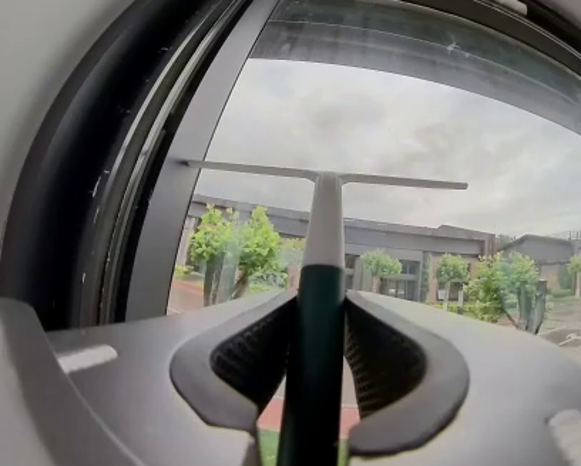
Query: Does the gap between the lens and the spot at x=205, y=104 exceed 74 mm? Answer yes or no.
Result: Yes.
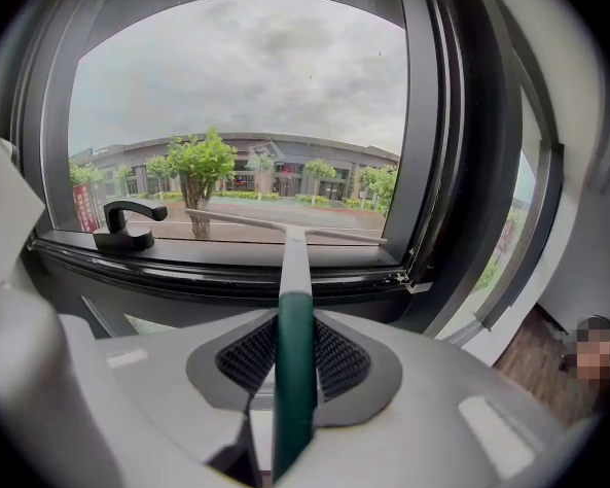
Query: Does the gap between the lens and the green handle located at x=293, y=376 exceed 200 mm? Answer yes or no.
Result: No.
